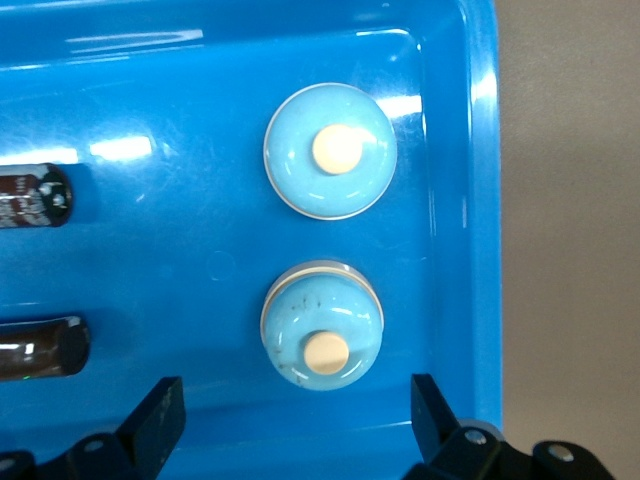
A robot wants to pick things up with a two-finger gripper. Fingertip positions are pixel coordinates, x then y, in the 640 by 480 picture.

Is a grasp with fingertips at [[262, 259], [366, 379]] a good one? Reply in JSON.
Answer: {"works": true}

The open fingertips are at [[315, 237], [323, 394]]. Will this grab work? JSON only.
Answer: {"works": true}

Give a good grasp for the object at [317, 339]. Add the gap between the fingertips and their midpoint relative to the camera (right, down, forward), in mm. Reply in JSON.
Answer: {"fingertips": [[238, 327], [397, 309]], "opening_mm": 84, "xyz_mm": [-2, 40, 202]}

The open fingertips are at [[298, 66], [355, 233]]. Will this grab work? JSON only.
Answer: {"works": true}

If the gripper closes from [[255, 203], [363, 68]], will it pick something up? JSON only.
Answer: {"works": true}

